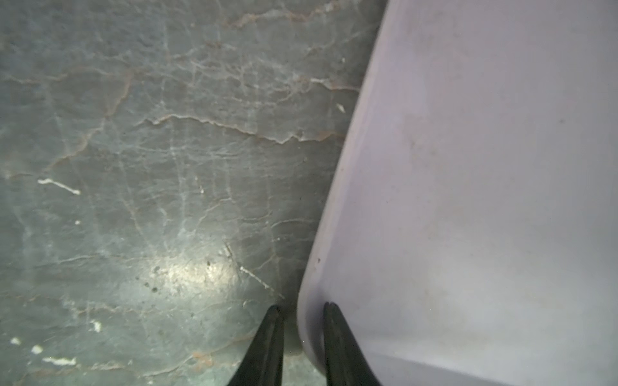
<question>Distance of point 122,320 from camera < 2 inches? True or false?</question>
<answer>False</answer>
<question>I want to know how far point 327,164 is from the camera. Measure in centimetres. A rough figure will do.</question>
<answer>9</answer>
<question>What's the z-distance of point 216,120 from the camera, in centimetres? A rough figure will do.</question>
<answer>8</answer>
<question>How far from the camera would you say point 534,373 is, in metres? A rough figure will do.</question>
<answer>0.10</answer>
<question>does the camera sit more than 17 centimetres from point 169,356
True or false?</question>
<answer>False</answer>
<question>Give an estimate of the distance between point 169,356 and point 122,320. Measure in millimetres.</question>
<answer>25</answer>
